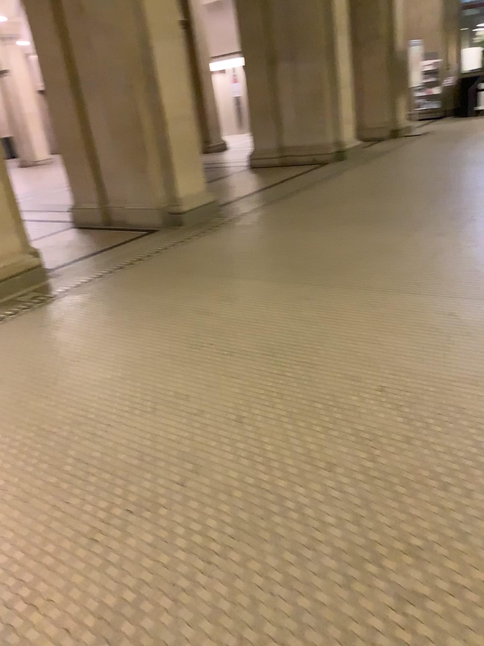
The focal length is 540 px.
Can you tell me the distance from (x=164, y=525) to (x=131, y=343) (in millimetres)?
1644

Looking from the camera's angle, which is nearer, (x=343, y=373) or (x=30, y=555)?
(x=30, y=555)

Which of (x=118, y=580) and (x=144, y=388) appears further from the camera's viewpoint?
(x=144, y=388)

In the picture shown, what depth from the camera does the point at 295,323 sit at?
3.28 metres

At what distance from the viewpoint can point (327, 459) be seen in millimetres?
2059

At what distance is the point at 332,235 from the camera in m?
4.95

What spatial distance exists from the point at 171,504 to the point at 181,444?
0.36 meters

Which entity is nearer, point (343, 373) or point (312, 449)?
point (312, 449)

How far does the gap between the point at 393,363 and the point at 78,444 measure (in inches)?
60.7

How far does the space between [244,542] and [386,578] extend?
449 mm

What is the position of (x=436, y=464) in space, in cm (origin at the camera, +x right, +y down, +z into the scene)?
(71, 54, 194)

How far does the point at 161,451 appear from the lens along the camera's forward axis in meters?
2.25

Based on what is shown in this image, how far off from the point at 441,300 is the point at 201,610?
7.90 feet

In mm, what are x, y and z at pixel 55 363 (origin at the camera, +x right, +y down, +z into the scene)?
(-1118, 286, 3229)

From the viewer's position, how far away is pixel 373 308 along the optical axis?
3326mm

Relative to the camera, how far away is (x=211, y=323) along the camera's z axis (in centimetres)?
346

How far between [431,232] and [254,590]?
150 inches

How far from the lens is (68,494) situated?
207 cm

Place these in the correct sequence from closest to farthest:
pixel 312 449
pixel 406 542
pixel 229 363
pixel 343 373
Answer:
pixel 406 542, pixel 312 449, pixel 343 373, pixel 229 363

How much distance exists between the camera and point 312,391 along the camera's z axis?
2.53 metres

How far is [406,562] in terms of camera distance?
62.0 inches

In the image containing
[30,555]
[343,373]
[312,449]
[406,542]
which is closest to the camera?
[406,542]

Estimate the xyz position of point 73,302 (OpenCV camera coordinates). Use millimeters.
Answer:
(-1326, -104, 4234)
